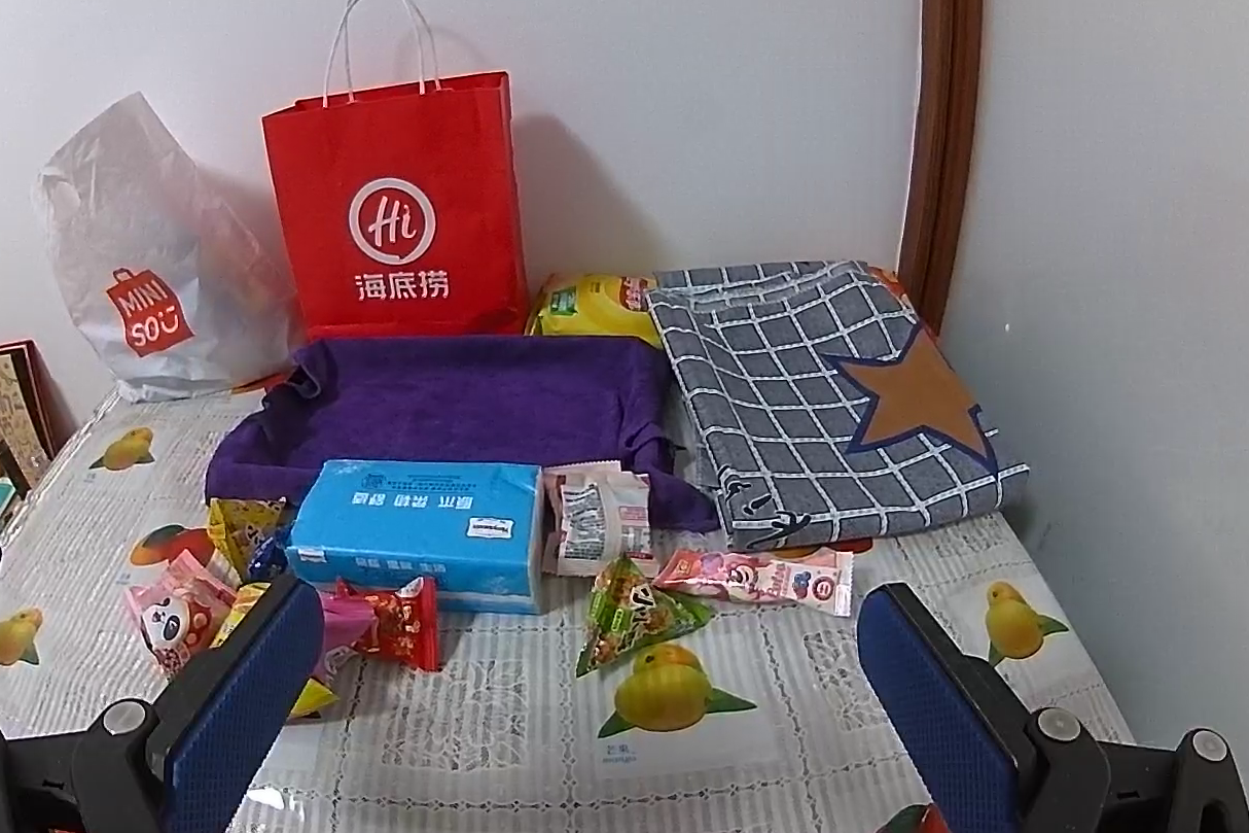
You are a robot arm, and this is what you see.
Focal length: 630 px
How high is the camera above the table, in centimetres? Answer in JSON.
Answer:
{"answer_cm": 31.7}
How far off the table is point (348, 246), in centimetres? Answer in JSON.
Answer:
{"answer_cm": 13.1}
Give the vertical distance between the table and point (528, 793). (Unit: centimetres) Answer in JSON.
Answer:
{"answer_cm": 0.0}
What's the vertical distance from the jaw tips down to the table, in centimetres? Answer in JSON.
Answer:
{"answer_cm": 21.4}
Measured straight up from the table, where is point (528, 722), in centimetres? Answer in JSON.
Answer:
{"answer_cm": 0.0}
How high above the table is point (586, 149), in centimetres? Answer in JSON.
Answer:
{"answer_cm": 18.2}
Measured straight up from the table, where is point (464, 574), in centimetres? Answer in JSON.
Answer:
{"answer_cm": 4.1}
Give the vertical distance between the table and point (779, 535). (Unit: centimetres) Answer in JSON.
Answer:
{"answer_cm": 2.1}
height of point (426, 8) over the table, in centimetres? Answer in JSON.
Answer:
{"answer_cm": 34.8}
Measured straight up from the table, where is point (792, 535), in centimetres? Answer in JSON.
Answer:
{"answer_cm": 2.0}
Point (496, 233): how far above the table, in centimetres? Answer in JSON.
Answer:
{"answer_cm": 13.5}
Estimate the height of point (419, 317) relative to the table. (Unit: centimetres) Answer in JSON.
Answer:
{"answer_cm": 5.3}
